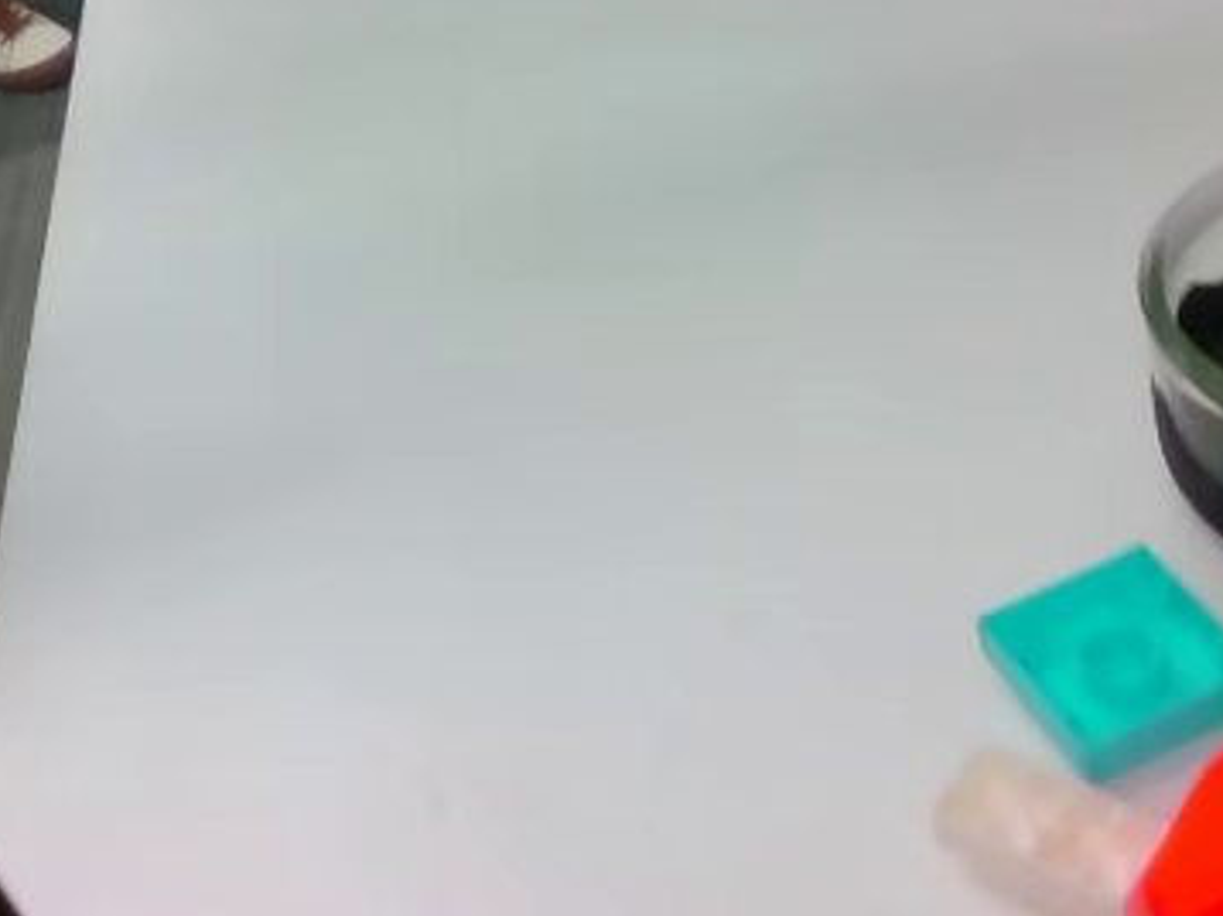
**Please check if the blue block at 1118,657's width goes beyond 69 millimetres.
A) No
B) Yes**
A) No

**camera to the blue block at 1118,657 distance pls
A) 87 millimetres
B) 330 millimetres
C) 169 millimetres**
B) 330 millimetres

